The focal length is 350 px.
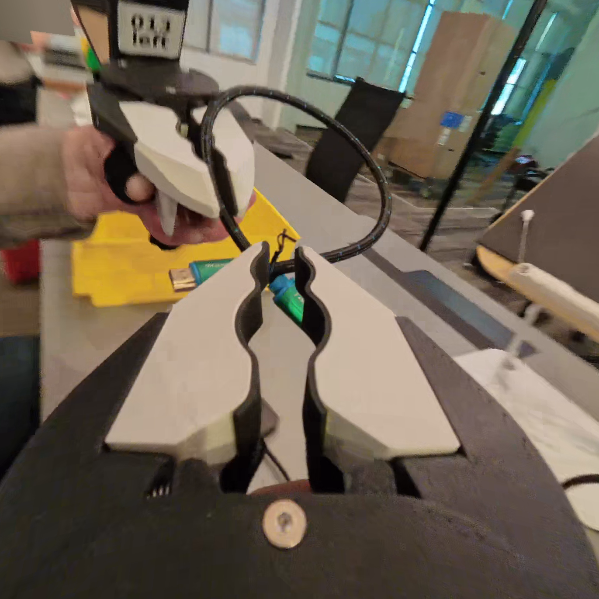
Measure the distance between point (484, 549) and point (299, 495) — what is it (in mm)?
25

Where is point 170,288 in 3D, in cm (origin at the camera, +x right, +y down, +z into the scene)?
(-17.7, -1.7, 46.7)

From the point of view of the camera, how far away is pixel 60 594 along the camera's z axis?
0.043 meters

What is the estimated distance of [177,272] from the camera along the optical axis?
146 mm

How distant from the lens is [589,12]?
3.902 m

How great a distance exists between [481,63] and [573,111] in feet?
5.475

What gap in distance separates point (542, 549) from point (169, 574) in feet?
0.171

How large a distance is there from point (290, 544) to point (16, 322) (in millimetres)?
1573

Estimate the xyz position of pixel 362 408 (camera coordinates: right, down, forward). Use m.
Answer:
(0.012, 0.021, 0.072)

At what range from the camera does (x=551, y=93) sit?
4310 mm

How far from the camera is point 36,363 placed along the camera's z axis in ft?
1.252

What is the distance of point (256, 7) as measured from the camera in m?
4.351

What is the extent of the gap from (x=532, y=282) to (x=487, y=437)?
1.298 feet

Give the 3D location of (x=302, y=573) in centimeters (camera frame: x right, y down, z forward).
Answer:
(0.0, 3.5, 4.7)

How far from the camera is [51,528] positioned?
52 mm

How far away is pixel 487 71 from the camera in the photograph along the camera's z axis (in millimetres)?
3321

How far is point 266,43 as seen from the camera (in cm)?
462.2
